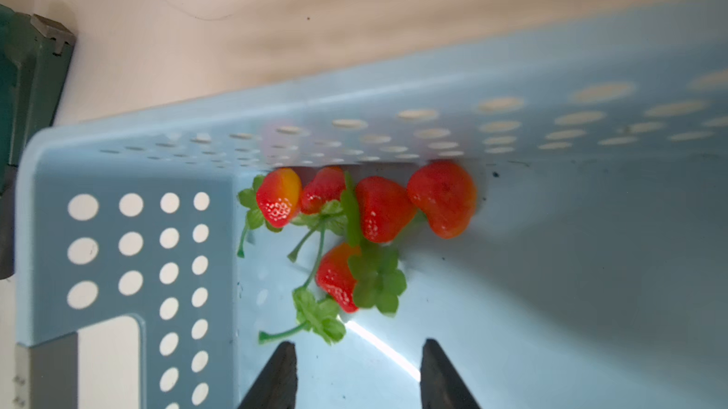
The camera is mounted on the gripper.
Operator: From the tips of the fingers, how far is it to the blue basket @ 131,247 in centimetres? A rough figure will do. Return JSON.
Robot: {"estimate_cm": 10}
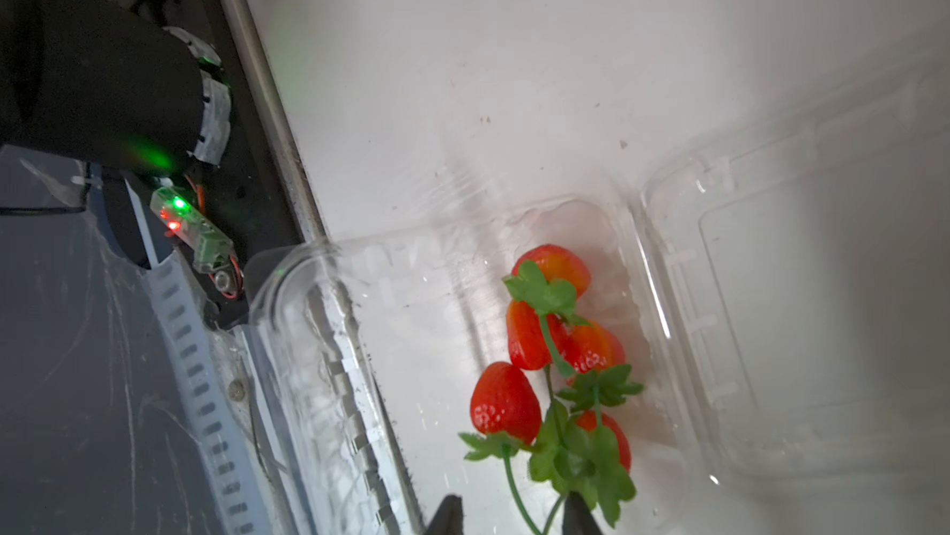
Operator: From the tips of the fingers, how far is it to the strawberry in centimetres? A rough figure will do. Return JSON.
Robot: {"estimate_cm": 3}
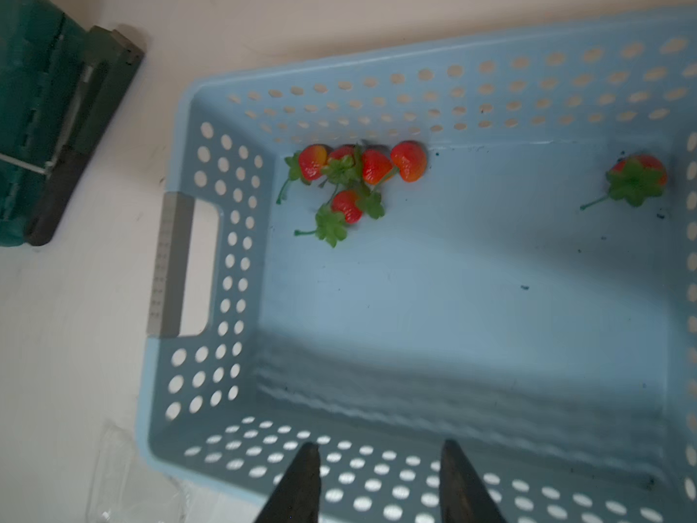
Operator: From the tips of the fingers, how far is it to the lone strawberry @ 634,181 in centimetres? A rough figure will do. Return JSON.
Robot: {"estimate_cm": 20}
